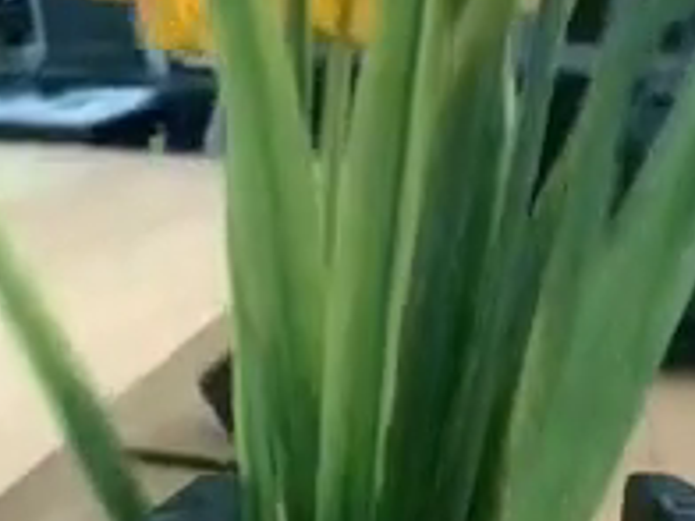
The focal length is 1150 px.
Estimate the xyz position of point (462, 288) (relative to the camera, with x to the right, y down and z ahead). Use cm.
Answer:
(1.0, 0.3, 9.9)

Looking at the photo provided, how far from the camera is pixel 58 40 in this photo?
3.104 m

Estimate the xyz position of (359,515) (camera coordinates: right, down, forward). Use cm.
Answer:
(0.1, 2.3, 10.1)

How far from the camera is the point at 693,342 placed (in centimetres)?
68.6

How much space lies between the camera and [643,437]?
1.922 feet

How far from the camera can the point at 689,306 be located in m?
0.697

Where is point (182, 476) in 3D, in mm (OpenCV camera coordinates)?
(-77, 100, 523)

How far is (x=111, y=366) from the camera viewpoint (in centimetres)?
24.5

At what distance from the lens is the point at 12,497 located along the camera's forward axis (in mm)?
186

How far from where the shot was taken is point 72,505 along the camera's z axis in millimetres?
197

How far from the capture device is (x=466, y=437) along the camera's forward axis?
10.0 cm

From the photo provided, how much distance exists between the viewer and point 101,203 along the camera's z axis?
0.401m

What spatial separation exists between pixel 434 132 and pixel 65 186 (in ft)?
1.168
